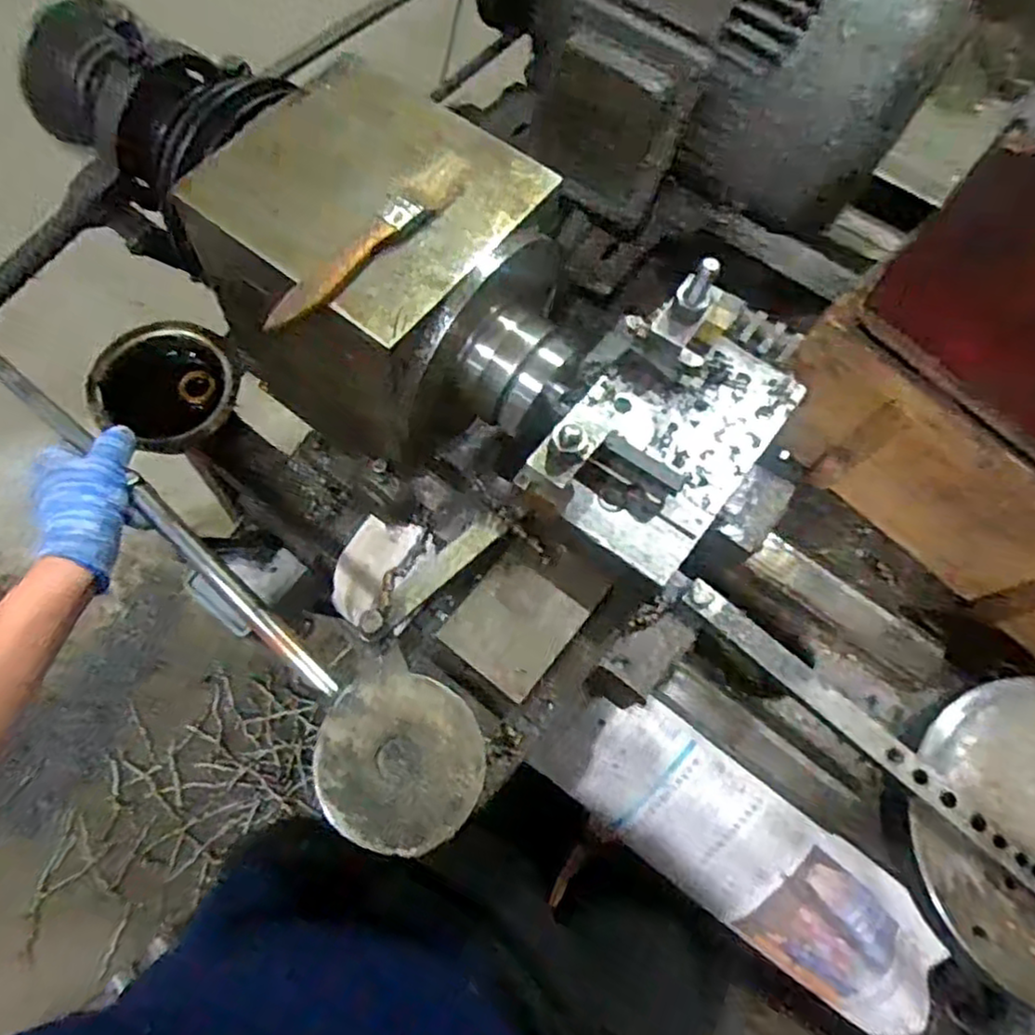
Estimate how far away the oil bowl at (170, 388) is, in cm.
66.0
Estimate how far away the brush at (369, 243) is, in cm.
38.6
